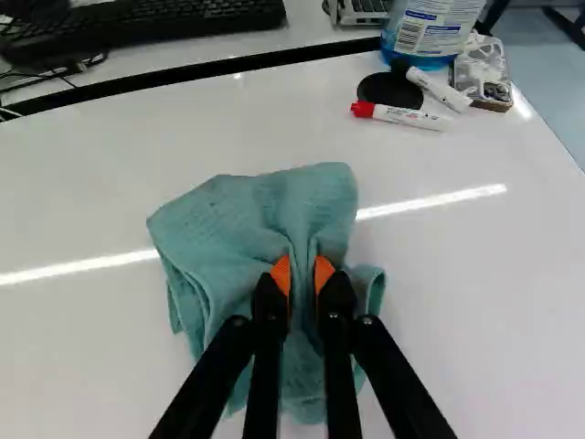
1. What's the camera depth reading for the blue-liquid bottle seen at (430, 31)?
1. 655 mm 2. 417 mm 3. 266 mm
3
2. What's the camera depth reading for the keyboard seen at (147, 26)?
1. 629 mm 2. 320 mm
2
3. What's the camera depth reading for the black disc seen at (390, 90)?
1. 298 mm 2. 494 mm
1
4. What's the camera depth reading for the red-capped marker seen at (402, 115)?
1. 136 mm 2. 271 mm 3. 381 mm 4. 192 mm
2
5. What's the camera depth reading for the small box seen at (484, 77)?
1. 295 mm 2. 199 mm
1
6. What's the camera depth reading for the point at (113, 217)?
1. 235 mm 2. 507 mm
1
